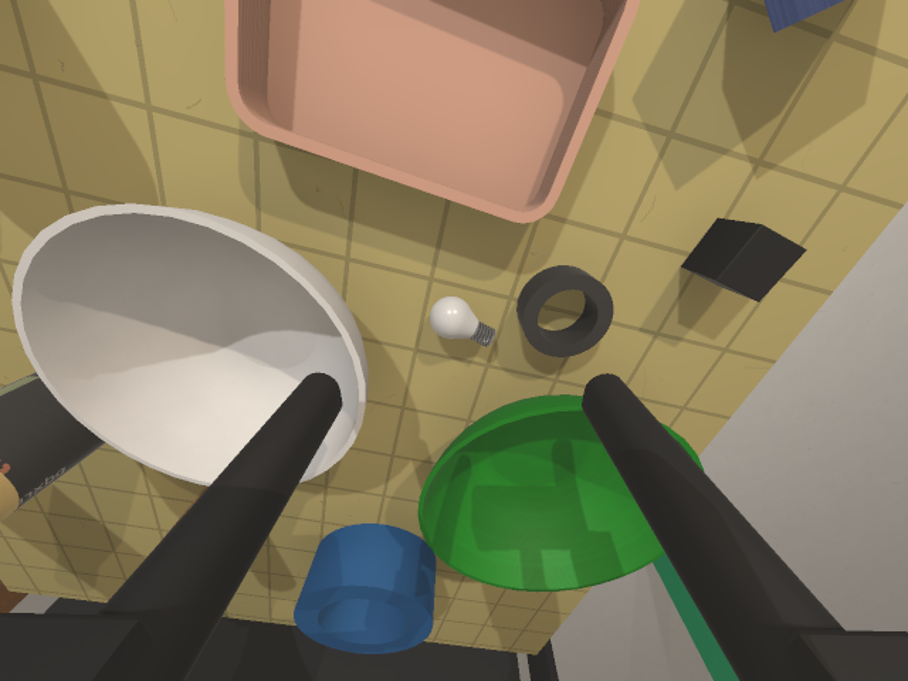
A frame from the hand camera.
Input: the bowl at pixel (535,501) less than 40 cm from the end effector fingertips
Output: yes
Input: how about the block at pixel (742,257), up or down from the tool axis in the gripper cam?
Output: up
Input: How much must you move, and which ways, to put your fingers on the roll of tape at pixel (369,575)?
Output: 6.9 cm to the left / 19.9 cm down / 5.1 cm forward
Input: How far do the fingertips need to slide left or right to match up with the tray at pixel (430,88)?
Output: 1.4 cm to the left
